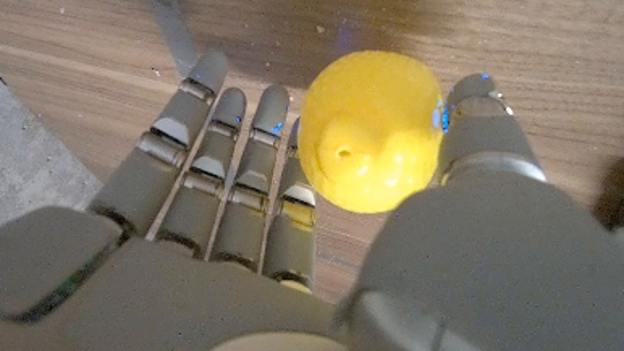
Q1. Tell me how far it is between the surface at (x=608, y=136) and the surface at (x=333, y=8).
A1. 141 mm

Q2. State how much farther from the camera the surface at (x=608, y=136) is than the surface at (x=333, y=8).
A2. 26 mm

Q3. I need the depth offset of the surface at (x=582, y=122) relative to the surface at (x=568, y=55), please.
A3. 27 mm

